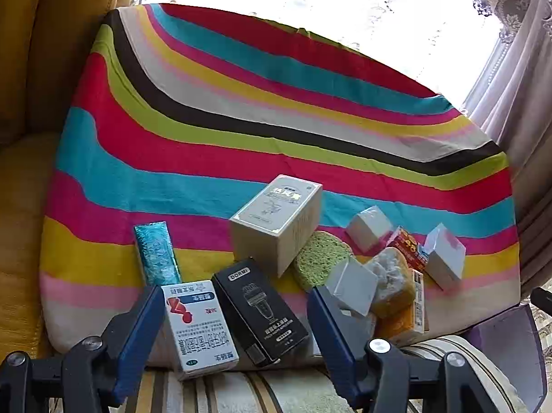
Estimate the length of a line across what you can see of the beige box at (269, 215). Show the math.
Physical span ≈ 6.8 cm
Opposite edges: (250, 200), (305, 242)
Span in pixels = √((305 − 250)² + (242 − 200)²) = 69 px
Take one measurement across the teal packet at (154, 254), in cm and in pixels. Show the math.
Physical span ≈ 3.0 cm
Opposite edges: (139, 258), (174, 251)
Span in pixels = √((174 − 139)² + (258 − 251)²) = 36 px
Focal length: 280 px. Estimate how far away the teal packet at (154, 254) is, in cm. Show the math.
Distance from the camera = focal length × physical span ÷ span in pixels = 280 × 3.0 ÷ 36 = 23.3 cm
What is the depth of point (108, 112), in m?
0.281
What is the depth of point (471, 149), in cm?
48.9
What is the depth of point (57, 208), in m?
0.210
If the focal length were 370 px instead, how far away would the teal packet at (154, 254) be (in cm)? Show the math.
Distance from the camera = focal length × physical span ÷ span in pixels = 370 × 3.0 ÷ 36 = 30.8 cm
